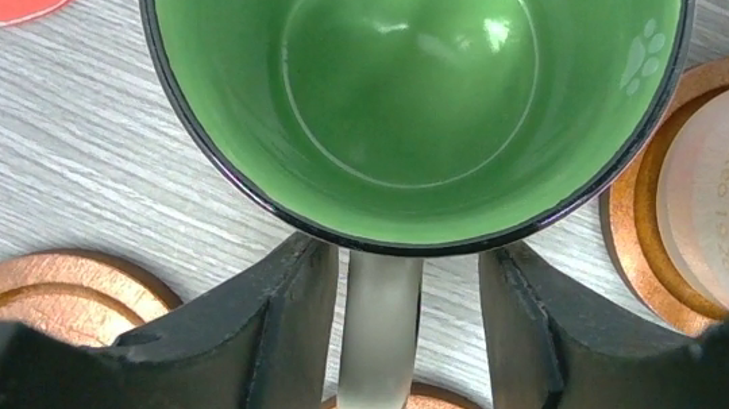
The fingertips would come level with the brown coaster at (683, 308) after a forward move of 0.6 in.
Depth-wise, along the approach, the wood coaster at (80, 294) lies in front of the fingers by 0.6 in.
Relative to my fingers, the brown coaster at (683, 308) is on my right.
